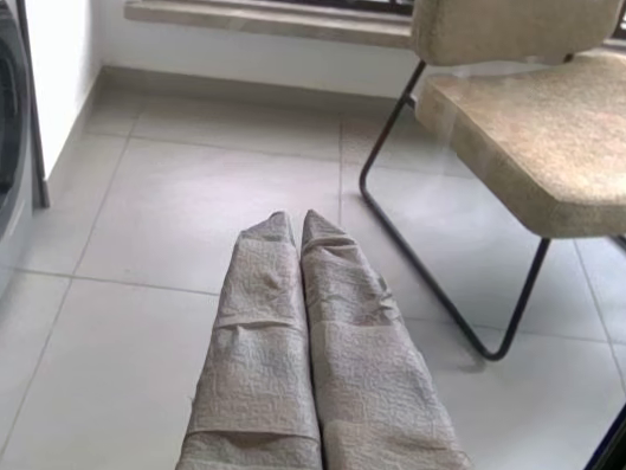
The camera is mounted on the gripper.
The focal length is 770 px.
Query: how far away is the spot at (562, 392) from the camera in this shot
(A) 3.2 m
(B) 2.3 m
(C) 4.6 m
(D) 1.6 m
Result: (D) 1.6 m
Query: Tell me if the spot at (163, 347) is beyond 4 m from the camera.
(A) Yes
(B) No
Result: (B) No
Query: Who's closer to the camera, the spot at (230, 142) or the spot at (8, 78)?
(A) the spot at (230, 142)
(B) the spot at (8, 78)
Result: (B) the spot at (8, 78)
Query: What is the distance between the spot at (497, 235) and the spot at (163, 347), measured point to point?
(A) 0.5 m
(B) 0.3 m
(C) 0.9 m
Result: (C) 0.9 m
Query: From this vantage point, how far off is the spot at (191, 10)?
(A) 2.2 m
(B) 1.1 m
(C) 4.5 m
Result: (A) 2.2 m
